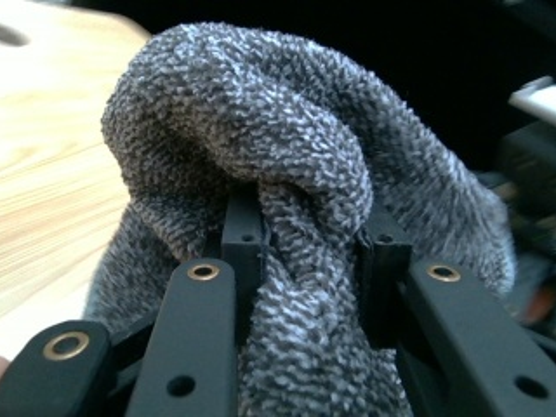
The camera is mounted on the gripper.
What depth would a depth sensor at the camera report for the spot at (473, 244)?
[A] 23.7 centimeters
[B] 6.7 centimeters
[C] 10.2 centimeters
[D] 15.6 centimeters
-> C
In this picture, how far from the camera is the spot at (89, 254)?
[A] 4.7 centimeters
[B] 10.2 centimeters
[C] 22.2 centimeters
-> C
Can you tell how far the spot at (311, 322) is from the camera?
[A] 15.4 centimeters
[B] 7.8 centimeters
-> B
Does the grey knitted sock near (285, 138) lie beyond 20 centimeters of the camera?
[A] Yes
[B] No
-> B
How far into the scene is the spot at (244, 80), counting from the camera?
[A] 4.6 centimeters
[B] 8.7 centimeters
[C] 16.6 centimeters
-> B
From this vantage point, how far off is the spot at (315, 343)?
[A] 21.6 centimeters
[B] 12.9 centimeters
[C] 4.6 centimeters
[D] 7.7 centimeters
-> D
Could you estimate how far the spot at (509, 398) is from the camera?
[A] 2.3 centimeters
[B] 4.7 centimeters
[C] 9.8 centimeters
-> B
